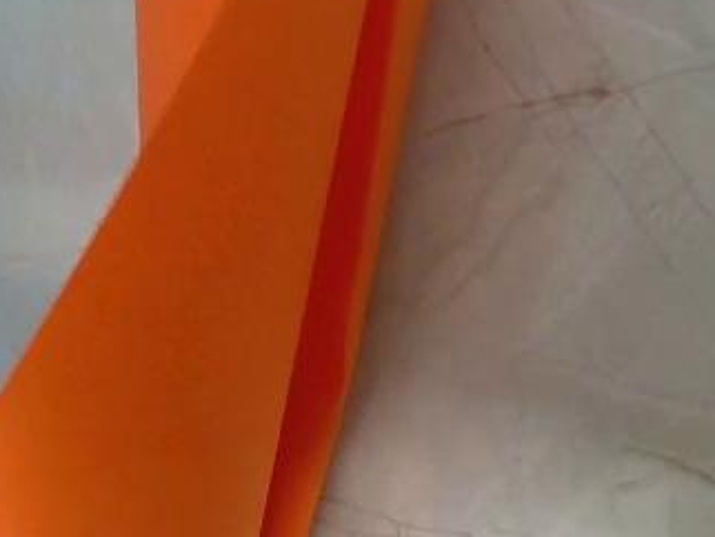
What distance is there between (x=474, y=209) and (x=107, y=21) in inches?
3.39

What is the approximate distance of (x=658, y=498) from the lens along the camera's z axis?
10.9 cm

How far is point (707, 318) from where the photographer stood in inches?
4.18

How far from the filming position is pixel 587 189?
0.114 meters

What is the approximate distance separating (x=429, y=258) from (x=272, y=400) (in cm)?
3.2

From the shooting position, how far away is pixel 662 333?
10.9 centimetres

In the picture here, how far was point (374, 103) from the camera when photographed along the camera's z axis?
0.112 m

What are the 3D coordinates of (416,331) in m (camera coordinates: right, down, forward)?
(0.008, 0.009, 0.129)

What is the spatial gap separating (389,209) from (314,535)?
5.5 cm

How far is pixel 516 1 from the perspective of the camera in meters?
0.119

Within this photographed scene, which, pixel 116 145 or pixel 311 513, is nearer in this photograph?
pixel 311 513

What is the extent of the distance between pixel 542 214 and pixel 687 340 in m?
0.024

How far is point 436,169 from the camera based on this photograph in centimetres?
12.7

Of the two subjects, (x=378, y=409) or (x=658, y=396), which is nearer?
(x=658, y=396)

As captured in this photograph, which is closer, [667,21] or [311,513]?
[667,21]

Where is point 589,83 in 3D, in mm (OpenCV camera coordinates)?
(28, -22, 114)

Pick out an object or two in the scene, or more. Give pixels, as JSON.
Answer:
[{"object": "folded paper", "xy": [229, 338]}]

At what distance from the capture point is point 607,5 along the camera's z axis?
112 mm
